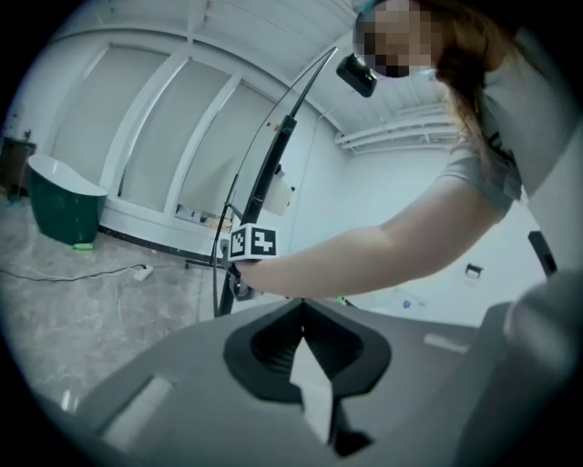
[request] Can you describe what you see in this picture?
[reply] Past your black gripper jaws and a grey surface, a person with long hair reaches out an arm in a white-walled room with large window panels and a green tub on the left.
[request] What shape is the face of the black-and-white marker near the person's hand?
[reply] Roughly square
[request] Which is more close to camera, the surface at column 190, row 266 or the spot seen at column 272, row 156?
[reply] the spot seen at column 272, row 156
